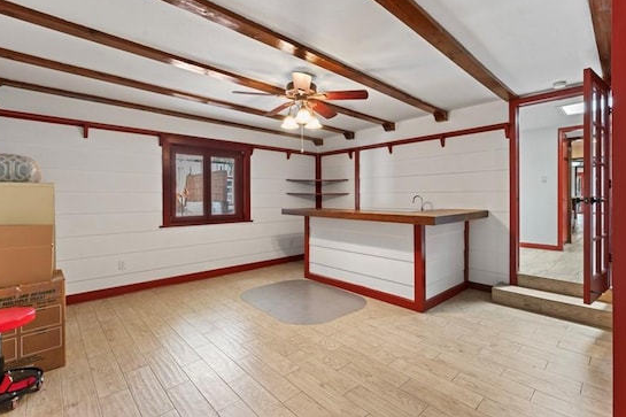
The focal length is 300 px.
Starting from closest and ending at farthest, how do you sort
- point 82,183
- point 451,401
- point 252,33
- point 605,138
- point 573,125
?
point 451,401
point 252,33
point 605,138
point 82,183
point 573,125

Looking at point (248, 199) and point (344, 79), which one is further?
point (248, 199)

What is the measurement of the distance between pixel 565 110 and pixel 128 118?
646 centimetres

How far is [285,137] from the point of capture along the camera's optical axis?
5967 mm

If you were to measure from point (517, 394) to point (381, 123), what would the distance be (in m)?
4.11

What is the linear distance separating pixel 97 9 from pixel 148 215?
293cm

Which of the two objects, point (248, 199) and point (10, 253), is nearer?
point (10, 253)

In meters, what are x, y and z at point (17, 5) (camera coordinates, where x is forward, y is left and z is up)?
(2.01, 1.90, 1.32)

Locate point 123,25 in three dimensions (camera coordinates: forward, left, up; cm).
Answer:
(226, 139, 135)

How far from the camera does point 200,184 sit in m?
5.00

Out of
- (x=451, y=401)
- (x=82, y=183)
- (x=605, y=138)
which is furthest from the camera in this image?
(x=82, y=183)

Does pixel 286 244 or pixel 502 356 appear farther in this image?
pixel 286 244

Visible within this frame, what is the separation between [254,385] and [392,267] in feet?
6.85

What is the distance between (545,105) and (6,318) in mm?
5978

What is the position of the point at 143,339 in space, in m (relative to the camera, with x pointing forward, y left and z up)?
(2.86, 1.55, -1.20)

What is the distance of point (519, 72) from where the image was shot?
3041mm

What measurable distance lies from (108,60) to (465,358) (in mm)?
4037

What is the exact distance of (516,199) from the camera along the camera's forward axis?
3773 mm

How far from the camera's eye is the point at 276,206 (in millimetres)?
5903

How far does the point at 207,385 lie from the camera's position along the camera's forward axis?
2.14m

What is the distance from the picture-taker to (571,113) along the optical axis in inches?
181

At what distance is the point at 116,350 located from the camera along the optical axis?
104 inches

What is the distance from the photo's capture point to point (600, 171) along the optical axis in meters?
2.72
